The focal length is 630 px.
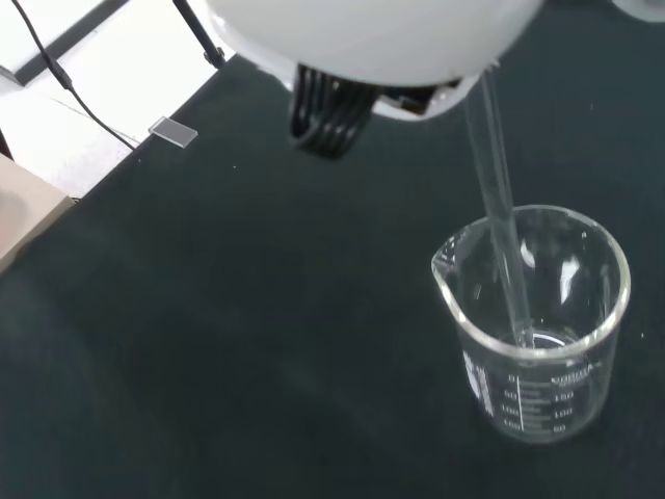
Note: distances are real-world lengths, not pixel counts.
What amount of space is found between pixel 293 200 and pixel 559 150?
0.18 metres

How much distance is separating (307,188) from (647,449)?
0.26m

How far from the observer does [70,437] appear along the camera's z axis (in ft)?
1.23

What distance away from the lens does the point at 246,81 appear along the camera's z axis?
0.54 m

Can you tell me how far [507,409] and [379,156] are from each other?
0.719 feet

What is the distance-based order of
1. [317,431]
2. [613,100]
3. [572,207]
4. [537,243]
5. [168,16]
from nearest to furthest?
[537,243] < [317,431] < [572,207] < [613,100] < [168,16]

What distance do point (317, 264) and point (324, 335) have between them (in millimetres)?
52

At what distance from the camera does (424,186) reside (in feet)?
1.37

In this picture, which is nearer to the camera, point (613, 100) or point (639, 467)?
point (639, 467)

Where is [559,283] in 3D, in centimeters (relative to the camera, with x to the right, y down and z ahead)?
(10.0, 1.5, 28.4)

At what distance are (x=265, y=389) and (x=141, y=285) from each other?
0.13 meters

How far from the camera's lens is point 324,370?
357mm

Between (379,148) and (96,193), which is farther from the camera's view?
(96,193)

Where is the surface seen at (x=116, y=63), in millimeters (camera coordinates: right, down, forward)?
(-696, -594, 2039)

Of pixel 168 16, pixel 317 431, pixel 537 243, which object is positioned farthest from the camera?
pixel 168 16

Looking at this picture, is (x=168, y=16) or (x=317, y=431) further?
(x=168, y=16)

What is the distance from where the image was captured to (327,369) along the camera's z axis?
1.168 ft

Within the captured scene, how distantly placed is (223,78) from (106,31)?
6.126 feet

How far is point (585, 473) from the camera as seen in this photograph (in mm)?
291

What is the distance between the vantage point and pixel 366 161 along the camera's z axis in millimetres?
445

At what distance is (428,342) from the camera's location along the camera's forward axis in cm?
35.0

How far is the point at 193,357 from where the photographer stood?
385mm

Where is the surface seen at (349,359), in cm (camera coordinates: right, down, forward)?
(0.8, 6.1, 35.7)
